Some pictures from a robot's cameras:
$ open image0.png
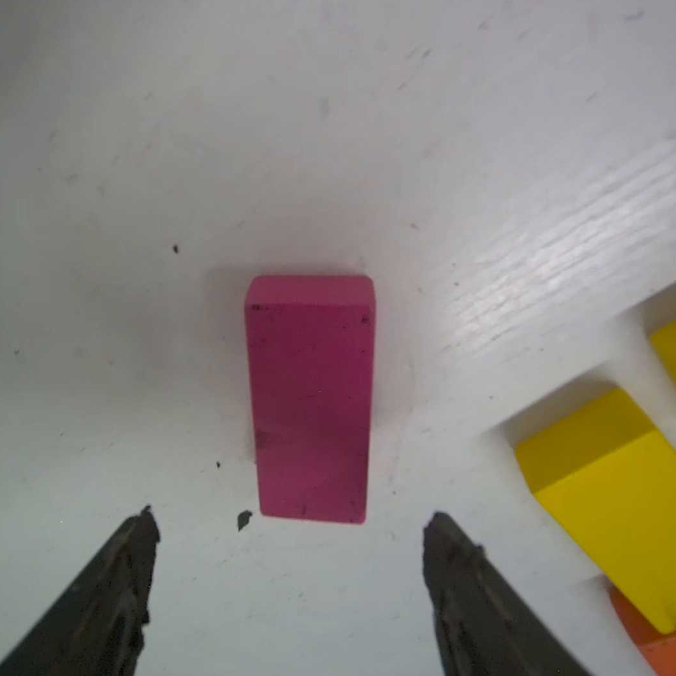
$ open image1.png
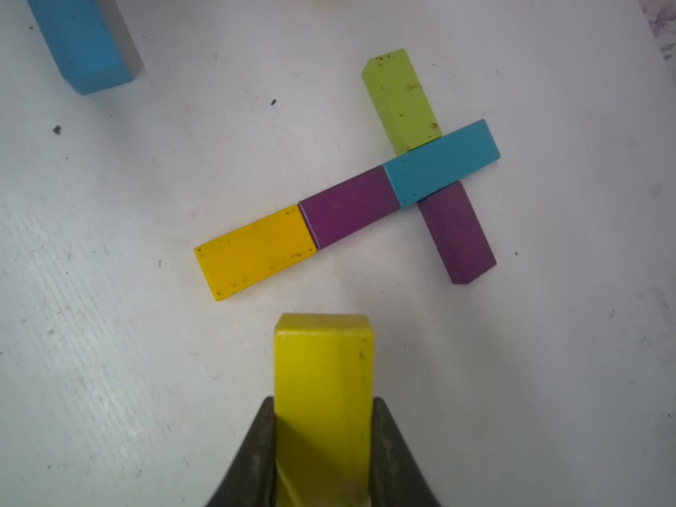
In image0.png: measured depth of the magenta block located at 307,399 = 4 inches
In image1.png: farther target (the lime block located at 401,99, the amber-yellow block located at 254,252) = The lime block
